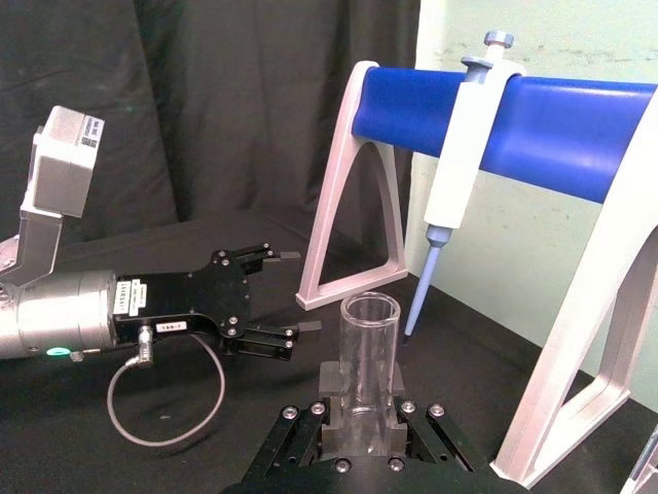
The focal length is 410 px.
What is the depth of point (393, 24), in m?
0.731
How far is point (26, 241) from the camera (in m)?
0.219
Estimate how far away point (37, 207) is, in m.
0.202
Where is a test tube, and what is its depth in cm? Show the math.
Pixel: (368, 313)
Edges: (340, 373), (393, 375)
Apparent size = √((393 − 340)² + (375 − 373)²) = 53 px
Actual size ≈ 1.8 cm
Distance from the camera = focal length × actual size ÷ apparent size = 410 × 1.8 ÷ 53 = 13.9 cm
